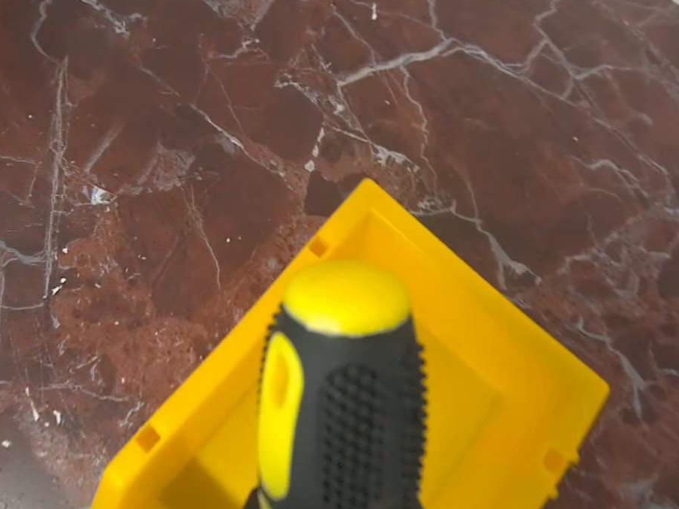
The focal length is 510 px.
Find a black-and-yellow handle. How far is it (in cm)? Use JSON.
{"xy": [341, 377], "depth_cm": 6.4}
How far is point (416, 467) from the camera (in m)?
0.069
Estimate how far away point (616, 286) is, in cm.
28.0
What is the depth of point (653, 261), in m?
0.285
